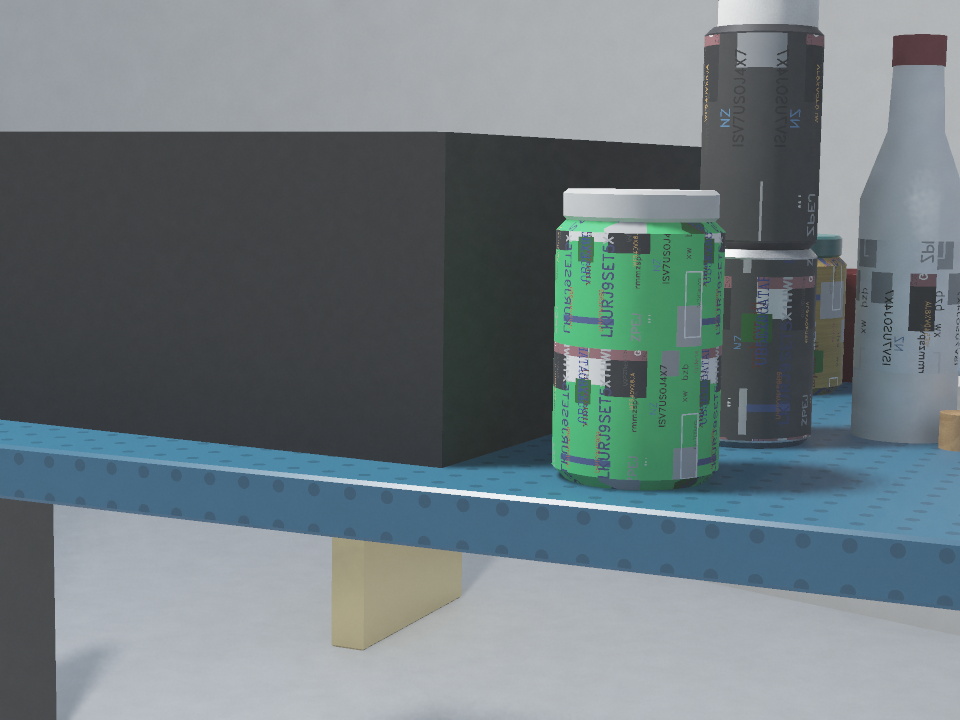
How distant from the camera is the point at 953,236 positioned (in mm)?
923

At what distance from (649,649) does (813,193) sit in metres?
2.436

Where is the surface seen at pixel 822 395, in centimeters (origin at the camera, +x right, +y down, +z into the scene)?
(23.7, 2.5, 113.1)

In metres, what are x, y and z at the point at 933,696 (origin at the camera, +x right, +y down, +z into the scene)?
(0.825, 0.612, 2.970)

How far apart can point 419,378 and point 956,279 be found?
0.322 meters

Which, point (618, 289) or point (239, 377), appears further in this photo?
point (239, 377)

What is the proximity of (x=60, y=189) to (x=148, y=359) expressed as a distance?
0.370ft

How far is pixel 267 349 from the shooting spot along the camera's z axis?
87.6cm

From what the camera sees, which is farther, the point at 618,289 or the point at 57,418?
the point at 57,418

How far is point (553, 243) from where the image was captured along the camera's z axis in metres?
0.932

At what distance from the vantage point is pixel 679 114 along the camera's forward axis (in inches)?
147.09

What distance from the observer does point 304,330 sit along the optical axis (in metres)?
0.864

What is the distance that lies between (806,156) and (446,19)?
3.401 metres

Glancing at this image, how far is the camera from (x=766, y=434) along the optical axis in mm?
900

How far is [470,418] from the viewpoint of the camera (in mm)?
856

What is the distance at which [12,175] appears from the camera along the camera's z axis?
94.9cm

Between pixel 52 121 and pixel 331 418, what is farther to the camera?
pixel 52 121
